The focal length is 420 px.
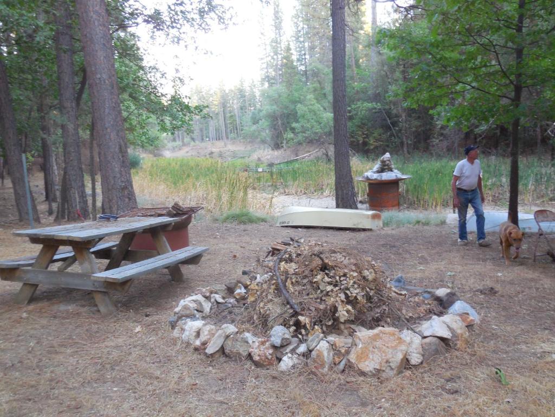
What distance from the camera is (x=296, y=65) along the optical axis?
49438 millimetres

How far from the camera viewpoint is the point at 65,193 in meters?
9.45

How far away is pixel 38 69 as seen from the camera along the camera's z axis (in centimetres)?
980

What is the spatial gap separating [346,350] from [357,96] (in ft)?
84.9

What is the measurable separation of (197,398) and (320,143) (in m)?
27.1

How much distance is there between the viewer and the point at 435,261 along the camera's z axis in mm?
5453

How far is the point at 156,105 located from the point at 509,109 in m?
7.82

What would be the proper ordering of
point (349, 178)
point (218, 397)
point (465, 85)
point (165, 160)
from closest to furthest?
point (218, 397)
point (465, 85)
point (349, 178)
point (165, 160)

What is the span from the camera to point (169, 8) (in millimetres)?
9719

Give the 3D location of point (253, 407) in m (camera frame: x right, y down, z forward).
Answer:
(-0.13, 1.12, 2.36)

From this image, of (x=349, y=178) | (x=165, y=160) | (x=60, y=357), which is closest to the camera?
(x=60, y=357)

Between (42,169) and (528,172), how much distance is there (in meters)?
21.4

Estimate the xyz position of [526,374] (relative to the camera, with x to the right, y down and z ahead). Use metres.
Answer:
(1.55, 1.03, 2.60)

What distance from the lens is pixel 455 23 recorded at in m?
5.71

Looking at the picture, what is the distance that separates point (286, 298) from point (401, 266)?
253 cm

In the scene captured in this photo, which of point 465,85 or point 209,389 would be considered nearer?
point 209,389

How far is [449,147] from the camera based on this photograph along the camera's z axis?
888 inches

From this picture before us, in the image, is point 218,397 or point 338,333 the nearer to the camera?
point 218,397

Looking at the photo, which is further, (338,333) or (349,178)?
(349,178)

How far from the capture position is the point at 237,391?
2.53 m

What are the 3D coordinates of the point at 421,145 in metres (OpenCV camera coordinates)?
(8.52, -3.74, 24.67)

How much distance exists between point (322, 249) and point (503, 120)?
4210mm

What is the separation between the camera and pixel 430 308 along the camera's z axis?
3562 millimetres
